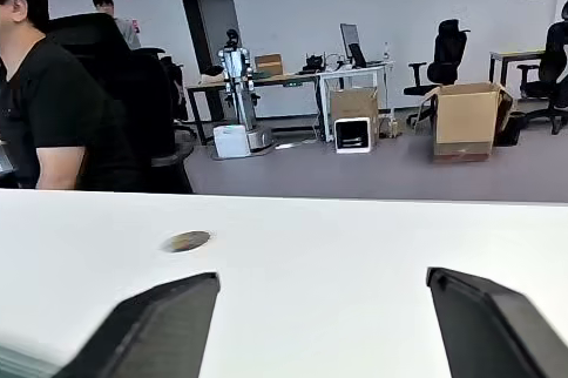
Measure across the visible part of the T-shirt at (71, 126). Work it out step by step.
Real span ≈ 30.2 cm
Opposite edges: (15, 170), (110, 98)
Span in the image = √((110 − 15)² + (170 − 98)²) = 119 px
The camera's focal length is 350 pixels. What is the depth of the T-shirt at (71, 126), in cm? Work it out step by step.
Distance from the camera = focal length × real span / span in the image = 350 × 30.2 / 119 = 88.8 cm
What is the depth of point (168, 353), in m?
0.071
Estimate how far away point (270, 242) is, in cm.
36.3
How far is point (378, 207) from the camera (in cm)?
40.1
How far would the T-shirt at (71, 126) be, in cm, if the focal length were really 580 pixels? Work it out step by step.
Distance from the camera = focal length × real span / span in the image = 580 × 30.2 / 119 = 147.2 cm
